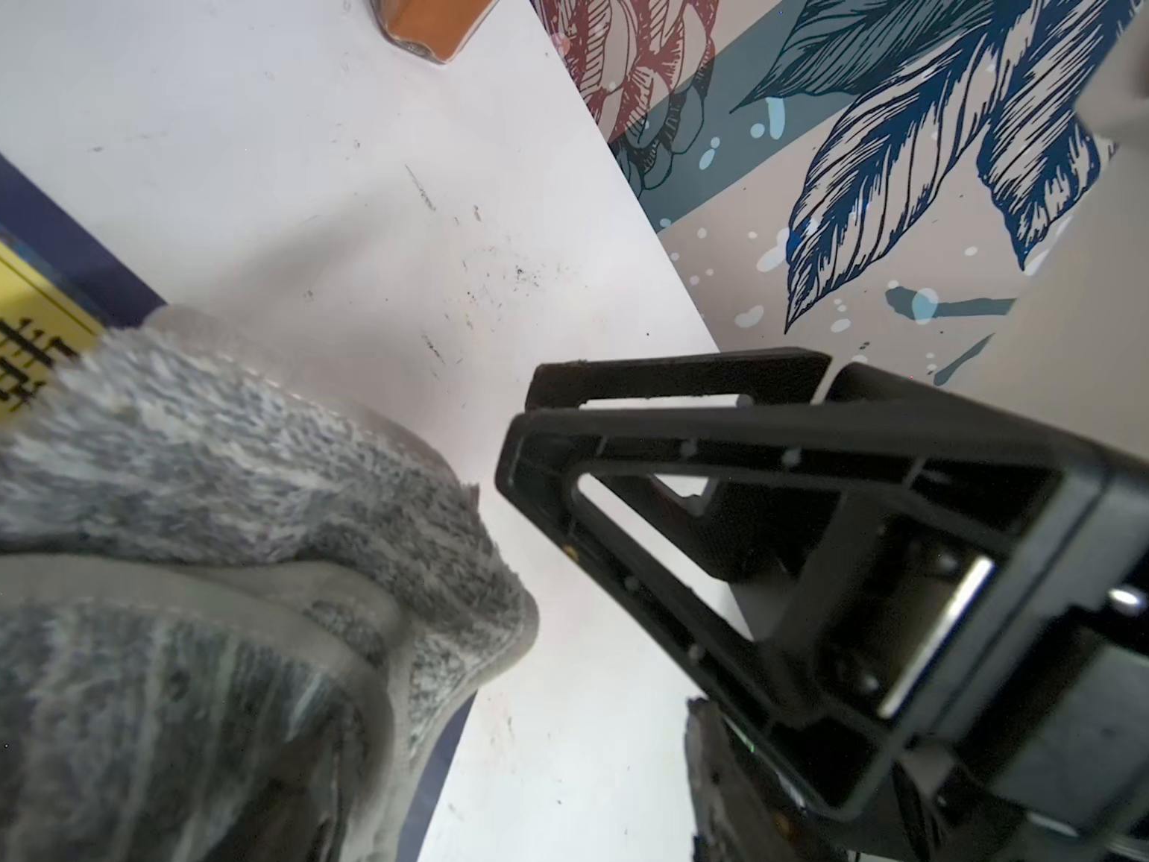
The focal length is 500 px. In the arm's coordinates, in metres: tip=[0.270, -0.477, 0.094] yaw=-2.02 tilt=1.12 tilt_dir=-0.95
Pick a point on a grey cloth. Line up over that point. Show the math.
Grey cloth: pixel (174, 464)
Going straight down, the gripper lands at: (333, 716)
Gap right in the picture ≈ -0.061 m
Gap up in the picture ≈ 0.041 m
Picture right, in the arm's axes = (cos(yaw), sin(yaw)) = (cos(-2.02), sin(-2.02)) = (-0.434, -0.901)
Picture up, in the arm's axes = (-sin(yaw), cos(yaw)) = (0.901, -0.434)
Move = gap right · picture right + gap up · picture up = -0.061 · (-0.434, -0.901) + 0.041 · (0.901, -0.434) = (0.063, 0.037) m
Target = tip + move = (0.270, -0.477) + (0.063, 0.037) = (0.333, -0.440) m
Length of the move = √(0.063² + 0.037²) = 0.073 m
Lined up already (within 0.02 m)? 0.073 ≥ 0.02, so no
